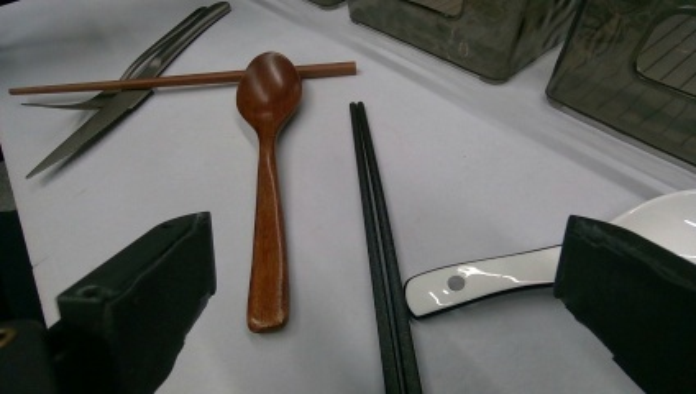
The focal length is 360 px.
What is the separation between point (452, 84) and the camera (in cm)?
22.7

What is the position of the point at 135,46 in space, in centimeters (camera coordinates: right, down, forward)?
(-18.7, -13.2, 31.1)

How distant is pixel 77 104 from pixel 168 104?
0.212ft

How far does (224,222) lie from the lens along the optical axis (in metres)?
0.174

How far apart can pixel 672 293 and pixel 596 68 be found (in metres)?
0.155

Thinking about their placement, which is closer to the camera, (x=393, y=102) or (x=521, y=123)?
(x=521, y=123)

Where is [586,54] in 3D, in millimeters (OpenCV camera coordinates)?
(119, -71, 176)

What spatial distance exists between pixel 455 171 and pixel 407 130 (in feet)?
0.131

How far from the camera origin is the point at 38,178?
0.212 metres

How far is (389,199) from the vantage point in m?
0.173

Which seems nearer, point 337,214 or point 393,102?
point 337,214

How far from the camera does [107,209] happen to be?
0.189m

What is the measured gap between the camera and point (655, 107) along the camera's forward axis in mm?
164

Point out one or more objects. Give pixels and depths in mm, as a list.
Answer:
- white spoon (494, 273): 130 mm
- wooden spoon (266, 187): 175 mm

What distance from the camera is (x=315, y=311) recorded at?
14.1 centimetres

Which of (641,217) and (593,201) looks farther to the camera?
(593,201)

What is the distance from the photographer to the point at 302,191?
182 millimetres

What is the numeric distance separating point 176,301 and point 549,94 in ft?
0.704
